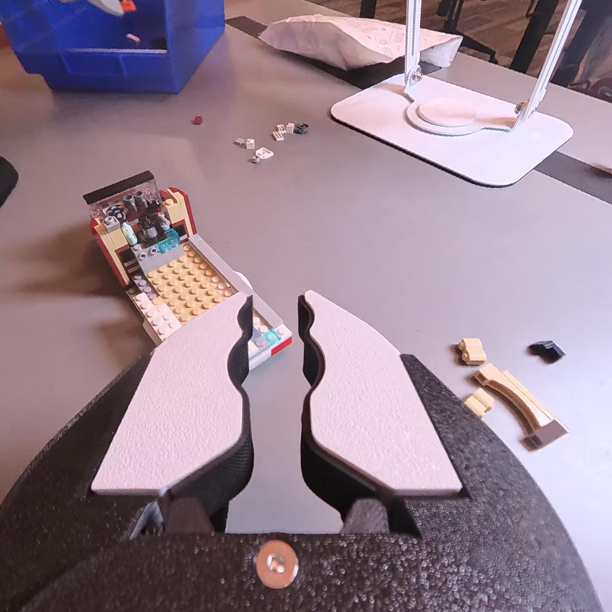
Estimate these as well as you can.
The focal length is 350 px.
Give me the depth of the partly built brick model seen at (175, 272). Close to 23.9 cm.
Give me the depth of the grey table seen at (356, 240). Close to 29.5 cm.
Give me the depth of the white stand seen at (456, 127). Close to 39.7 cm.
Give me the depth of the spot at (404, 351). Close to 23.0 cm.
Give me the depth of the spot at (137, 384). Close to 8.1 cm.
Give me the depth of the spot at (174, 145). Close to 38.4 cm.
